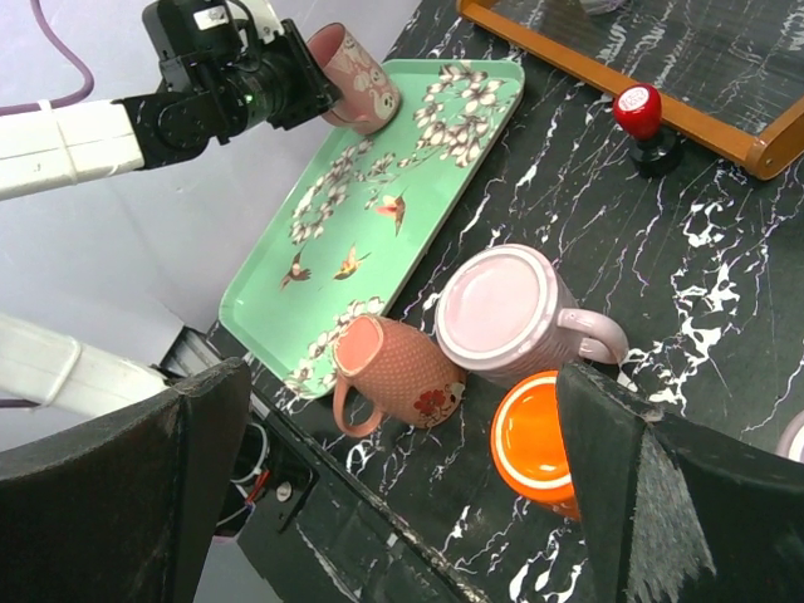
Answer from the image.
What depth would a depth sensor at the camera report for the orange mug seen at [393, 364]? About 0.431 m
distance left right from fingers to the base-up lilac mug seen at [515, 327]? Right: 0.070 m
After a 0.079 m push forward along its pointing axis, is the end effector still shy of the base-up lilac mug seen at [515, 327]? Yes
